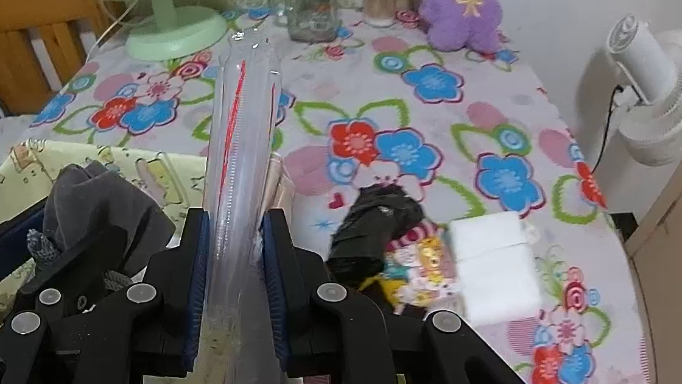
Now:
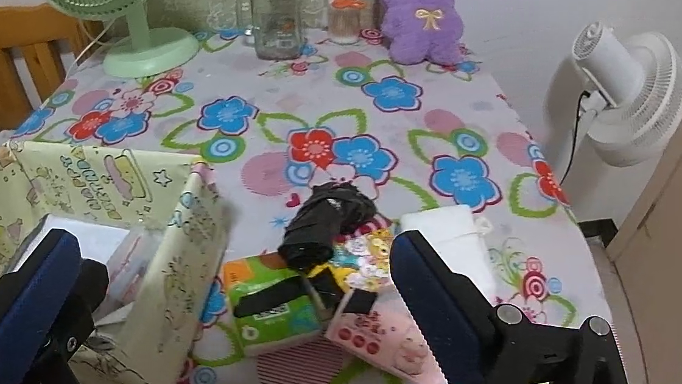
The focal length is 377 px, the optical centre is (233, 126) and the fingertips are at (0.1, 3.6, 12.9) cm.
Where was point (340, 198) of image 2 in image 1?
[391, 205]
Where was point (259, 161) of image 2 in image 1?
[298, 155]
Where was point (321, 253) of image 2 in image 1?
[372, 267]
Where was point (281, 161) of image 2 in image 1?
[322, 156]
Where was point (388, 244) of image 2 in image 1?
[438, 254]
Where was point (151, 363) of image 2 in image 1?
out of view
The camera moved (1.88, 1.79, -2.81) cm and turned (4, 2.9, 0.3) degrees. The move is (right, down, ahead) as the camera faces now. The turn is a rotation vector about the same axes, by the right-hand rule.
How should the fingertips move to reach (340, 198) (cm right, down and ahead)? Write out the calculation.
In image 1: (391, 205)
Lens distortion: too large to triangulate
Depth by eye ≈ 27.0 cm
Right of the camera ≈ 8.0 cm
Down from the camera ≈ 5.4 cm
Offset = (right, down, depth) − fingertips = (8.0, 5.4, 27.0) − (0.1, 3.6, 12.9) = (7.9, 1.8, 14.1) cm
Would the fingertips close on that exact spot? no
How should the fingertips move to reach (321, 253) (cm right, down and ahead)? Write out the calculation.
In image 1: (372, 267)
Lens distortion: too large to triangulate
Depth by eye ≈ 24.4 cm
Right of the camera ≈ 6.0 cm
Down from the camera ≈ 8.8 cm
Offset = (right, down, depth) − fingertips = (6.0, 8.8, 24.4) − (0.1, 3.6, 12.9) = (5.9, 5.2, 11.5) cm
Would the fingertips close on that exact spot? no
